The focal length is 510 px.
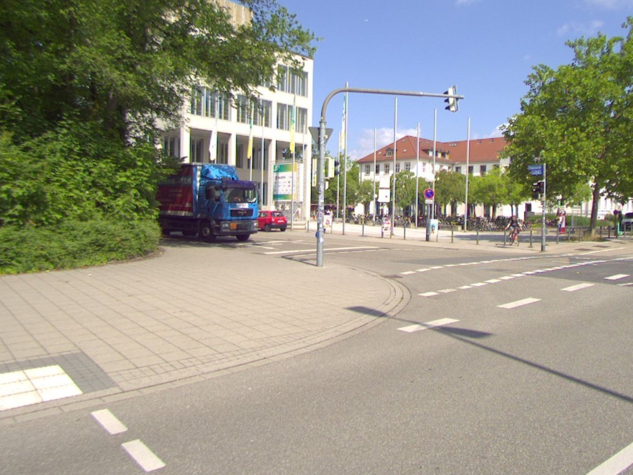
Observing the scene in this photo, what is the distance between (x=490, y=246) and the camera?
25.2m

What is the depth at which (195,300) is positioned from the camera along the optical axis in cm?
830

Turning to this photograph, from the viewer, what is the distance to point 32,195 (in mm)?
12250

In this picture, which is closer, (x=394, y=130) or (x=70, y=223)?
(x=70, y=223)

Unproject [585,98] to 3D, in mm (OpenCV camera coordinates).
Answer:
(14764, -7327, 27094)

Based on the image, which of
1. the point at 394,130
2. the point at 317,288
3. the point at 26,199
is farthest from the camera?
the point at 394,130

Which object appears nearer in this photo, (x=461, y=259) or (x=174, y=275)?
(x=174, y=275)

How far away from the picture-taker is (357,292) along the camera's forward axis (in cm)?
993

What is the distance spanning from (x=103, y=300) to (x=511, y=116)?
30.7 metres

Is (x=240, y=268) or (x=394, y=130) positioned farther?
(x=394, y=130)

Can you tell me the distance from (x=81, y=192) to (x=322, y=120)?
7880mm

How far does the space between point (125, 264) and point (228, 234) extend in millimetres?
11675

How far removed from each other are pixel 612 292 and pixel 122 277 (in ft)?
32.6

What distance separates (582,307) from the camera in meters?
8.67

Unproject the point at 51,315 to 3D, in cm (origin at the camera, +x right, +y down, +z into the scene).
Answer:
(-359, 101, 699)

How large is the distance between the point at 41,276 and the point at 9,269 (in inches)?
29.3

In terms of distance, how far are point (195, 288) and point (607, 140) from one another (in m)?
26.0

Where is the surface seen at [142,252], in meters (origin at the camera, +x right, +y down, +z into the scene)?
(-5.14, 0.42, 15.13)

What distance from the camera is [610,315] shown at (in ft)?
26.0

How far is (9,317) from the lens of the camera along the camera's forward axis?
675 cm

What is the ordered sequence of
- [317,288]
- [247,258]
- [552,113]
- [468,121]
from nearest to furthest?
[317,288] → [247,258] → [552,113] → [468,121]

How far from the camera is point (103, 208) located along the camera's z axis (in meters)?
14.8

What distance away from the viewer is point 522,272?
13.3 metres
